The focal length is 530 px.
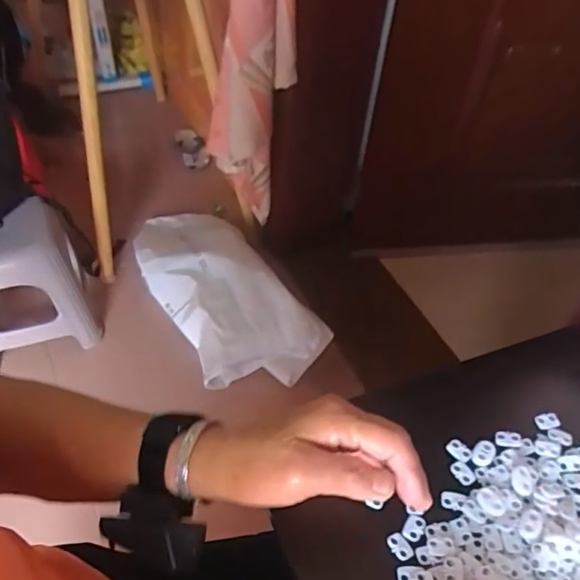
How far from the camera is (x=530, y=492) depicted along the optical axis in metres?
0.37

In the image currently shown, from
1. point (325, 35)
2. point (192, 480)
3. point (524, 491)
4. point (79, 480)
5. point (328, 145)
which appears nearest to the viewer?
point (192, 480)

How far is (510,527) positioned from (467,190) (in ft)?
4.71

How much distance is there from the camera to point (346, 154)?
1.43m

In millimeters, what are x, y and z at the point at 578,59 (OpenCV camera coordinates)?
(686, -528, 1404)

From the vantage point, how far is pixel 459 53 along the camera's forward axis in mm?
1399

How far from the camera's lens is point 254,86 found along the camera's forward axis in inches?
47.98

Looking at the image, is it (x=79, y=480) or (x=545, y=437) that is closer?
(x=79, y=480)

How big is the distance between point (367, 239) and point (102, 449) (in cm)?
147.2

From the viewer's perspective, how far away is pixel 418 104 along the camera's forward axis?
152.1 centimetres

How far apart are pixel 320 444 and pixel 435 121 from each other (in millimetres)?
1433

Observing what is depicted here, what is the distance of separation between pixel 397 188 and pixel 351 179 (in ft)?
0.85

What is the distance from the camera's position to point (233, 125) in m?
1.35

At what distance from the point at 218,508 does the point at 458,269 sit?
142.9 centimetres

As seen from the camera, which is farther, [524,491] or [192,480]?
[524,491]

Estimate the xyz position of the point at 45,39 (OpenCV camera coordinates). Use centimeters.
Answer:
(-93.2, -92.0, 222.0)

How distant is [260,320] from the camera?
4.368 ft

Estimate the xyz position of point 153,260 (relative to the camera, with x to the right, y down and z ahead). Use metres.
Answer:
(-0.365, -0.068, 1.444)

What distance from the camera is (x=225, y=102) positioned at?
4.493 feet

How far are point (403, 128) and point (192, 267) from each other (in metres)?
0.70

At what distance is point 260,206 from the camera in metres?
1.48

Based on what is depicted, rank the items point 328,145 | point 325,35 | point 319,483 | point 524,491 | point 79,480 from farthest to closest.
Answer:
point 328,145
point 325,35
point 524,491
point 79,480
point 319,483

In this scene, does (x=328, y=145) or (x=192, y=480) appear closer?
(x=192, y=480)
